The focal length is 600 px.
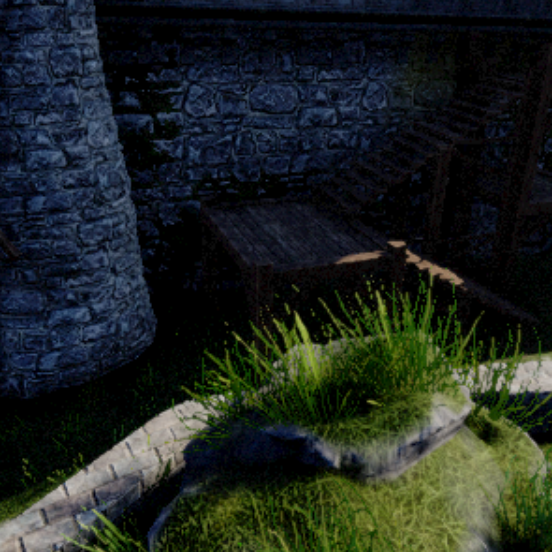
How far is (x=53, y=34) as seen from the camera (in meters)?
11.1

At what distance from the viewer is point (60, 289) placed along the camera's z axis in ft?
41.7

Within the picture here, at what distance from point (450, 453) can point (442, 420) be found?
30 centimetres

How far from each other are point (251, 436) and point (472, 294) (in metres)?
11.0

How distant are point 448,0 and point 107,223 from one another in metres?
10.7

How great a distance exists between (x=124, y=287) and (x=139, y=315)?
968 millimetres

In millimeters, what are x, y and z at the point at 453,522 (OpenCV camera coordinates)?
(1170, 1600, 3898)

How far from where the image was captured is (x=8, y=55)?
36.2 feet

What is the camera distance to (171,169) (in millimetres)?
15413

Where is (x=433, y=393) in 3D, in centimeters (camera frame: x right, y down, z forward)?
(115, 84, 431)

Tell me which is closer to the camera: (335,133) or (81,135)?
(81,135)

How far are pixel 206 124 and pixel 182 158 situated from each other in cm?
106

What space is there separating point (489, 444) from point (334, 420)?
1529mm

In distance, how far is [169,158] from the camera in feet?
50.1

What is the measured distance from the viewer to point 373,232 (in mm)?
13280

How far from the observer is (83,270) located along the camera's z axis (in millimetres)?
12666

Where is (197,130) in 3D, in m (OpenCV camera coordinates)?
(-1.95, -3.74, 15.21)

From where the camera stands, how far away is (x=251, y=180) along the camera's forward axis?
16325mm

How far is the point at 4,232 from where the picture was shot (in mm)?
12050
